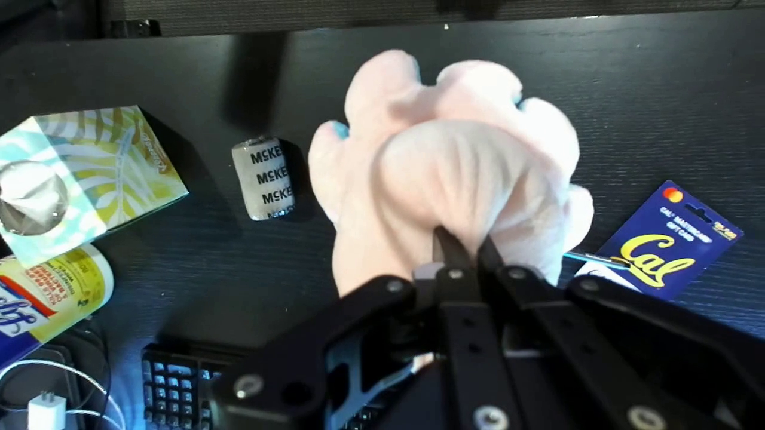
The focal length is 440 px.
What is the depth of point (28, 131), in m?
0.379
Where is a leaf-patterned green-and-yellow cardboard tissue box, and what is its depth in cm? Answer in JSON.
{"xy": [95, 178], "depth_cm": 40.5}
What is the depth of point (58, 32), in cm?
122.5
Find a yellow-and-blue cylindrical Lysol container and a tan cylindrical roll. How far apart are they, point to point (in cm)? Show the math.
Yellow-and-blue cylindrical Lysol container: pixel (54, 298), depth ≈ 49.0 cm
Tan cylindrical roll: pixel (263, 178), depth ≈ 44.8 cm
Offset across the image ≈ 27.8 cm
Depth offset = 49.0 - 44.8 = 4.2 cm
Straight-line distance = √(offset across the image² + depth offset²) = √(27.8² + 4.2²) = 28.1 cm
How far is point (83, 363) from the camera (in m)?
0.635
